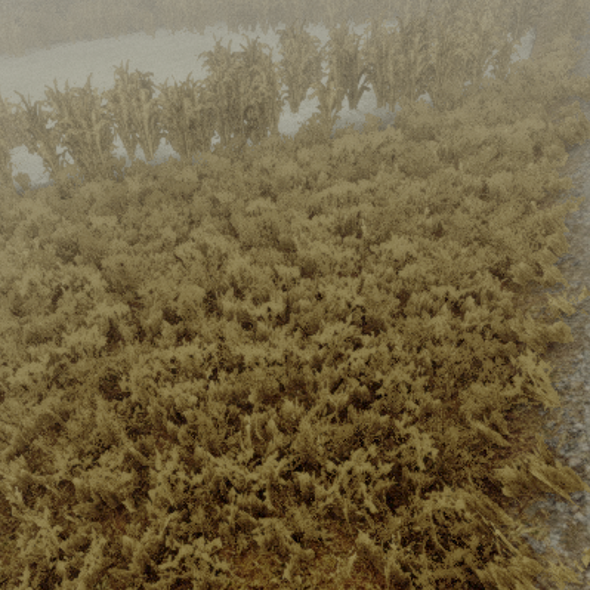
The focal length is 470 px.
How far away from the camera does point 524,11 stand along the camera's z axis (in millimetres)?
16501

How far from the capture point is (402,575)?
4.22m

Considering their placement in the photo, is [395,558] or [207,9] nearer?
[395,558]

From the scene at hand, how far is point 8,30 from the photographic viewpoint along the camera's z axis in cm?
2238

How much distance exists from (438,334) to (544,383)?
135cm

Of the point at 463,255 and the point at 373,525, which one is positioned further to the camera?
the point at 463,255

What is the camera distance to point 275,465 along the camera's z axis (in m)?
4.88

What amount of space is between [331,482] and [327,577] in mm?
928

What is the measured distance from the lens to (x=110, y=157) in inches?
419

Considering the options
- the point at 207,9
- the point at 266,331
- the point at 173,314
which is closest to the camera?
the point at 266,331

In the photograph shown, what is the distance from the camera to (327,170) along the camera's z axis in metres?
9.98

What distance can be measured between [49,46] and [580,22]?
24424mm

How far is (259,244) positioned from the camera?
332 inches

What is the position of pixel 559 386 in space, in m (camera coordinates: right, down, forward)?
(2.82, 1.00, 5.58)

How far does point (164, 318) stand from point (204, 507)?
3152 mm

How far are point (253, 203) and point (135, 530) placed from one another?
19.2ft

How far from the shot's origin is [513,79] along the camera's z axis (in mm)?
12481

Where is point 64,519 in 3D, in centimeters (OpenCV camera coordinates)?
(-247, 240, 471)

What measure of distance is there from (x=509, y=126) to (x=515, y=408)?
24.2ft

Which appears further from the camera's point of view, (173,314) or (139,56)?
(139,56)

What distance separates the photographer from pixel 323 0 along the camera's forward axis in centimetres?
2052

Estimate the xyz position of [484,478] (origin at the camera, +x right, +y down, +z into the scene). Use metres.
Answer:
(1.86, 1.85, 5.04)

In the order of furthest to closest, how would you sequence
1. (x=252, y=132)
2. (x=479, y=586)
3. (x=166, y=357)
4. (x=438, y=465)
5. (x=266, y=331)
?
(x=252, y=132) → (x=266, y=331) → (x=166, y=357) → (x=438, y=465) → (x=479, y=586)
